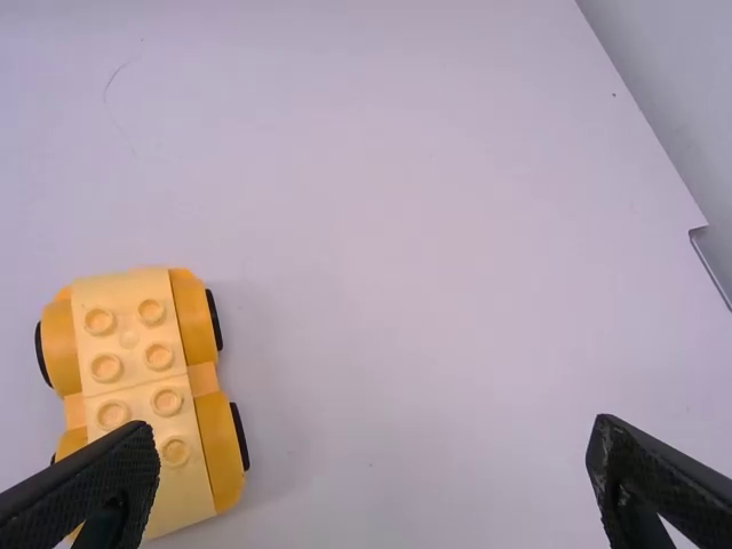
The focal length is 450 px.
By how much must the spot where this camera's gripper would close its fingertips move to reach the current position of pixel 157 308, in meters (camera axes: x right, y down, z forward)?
(-0.072, -0.025, 0.057)

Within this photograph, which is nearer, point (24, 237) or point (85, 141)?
point (24, 237)

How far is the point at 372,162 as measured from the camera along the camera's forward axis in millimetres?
259

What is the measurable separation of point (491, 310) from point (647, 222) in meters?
0.158

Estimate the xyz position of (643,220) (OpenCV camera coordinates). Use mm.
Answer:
(195, -42, 314)

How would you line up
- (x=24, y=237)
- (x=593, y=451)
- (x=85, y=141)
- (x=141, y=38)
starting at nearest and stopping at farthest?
(x=593, y=451)
(x=24, y=237)
(x=85, y=141)
(x=141, y=38)

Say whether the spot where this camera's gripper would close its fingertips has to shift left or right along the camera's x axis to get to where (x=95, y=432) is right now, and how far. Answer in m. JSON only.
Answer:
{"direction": "left", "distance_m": 0.084}

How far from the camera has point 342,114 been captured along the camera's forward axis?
266 millimetres

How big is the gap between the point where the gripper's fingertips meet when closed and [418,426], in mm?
122

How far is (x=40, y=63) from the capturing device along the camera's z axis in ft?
0.722

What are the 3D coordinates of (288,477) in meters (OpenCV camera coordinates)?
(-0.033, 0.082, 0.185)

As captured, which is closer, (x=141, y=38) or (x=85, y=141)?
(x=85, y=141)

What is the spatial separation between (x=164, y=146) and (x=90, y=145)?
32mm

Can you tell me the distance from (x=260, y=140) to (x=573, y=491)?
242 mm

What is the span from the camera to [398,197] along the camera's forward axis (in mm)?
256

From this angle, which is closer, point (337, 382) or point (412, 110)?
point (337, 382)

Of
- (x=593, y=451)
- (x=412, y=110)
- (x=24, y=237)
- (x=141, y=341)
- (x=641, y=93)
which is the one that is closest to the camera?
(x=593, y=451)

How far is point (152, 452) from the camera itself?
0.094m

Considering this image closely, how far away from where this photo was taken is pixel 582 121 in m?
0.335

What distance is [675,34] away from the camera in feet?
1.165

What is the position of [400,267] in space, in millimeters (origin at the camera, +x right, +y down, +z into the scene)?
(18, -7, 239)

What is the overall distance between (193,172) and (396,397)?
149 millimetres

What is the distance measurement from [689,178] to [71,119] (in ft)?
1.419

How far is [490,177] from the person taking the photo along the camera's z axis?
283 mm

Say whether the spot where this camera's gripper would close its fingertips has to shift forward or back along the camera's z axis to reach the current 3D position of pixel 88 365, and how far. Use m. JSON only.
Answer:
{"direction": "forward", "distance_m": 0.044}

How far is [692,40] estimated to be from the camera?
1.132 feet

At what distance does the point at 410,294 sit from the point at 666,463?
16.7 cm
